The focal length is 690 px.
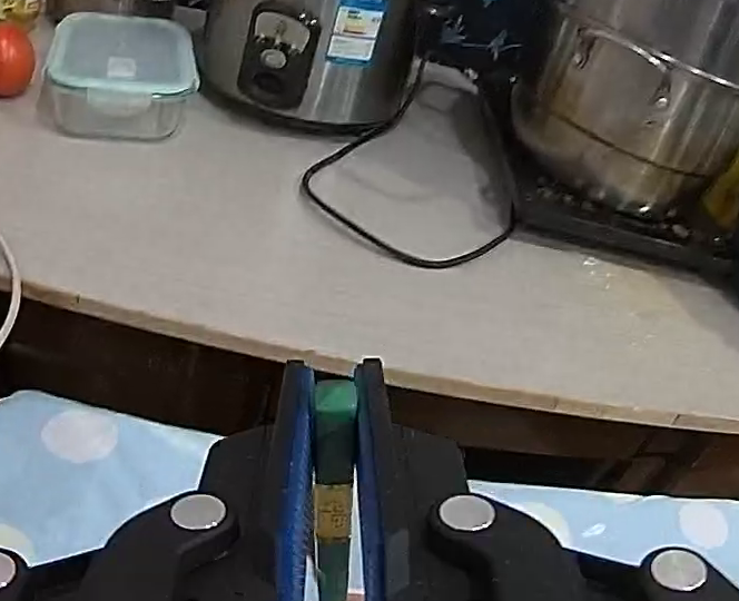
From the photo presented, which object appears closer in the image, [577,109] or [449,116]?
[577,109]

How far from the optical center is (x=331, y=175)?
66.6 centimetres

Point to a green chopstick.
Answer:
(331,547)

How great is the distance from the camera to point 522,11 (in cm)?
92.5

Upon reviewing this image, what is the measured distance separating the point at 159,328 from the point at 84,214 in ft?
0.435

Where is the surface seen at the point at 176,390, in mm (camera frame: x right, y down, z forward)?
(-172, 84, 599)

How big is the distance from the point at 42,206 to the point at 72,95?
122mm

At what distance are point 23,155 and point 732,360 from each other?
697 mm

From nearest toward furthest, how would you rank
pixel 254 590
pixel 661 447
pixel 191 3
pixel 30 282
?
pixel 254 590
pixel 30 282
pixel 661 447
pixel 191 3

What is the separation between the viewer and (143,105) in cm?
57.8

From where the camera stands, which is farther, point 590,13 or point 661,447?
point 661,447

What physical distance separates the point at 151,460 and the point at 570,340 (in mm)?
349

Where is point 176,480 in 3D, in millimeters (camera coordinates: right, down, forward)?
(-118, 115, 406)

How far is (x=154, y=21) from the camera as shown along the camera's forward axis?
690 mm

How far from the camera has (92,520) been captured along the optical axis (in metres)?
0.366

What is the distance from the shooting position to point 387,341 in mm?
506

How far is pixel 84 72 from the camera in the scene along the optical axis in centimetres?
55.9

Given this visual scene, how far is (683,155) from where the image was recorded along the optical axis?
618mm
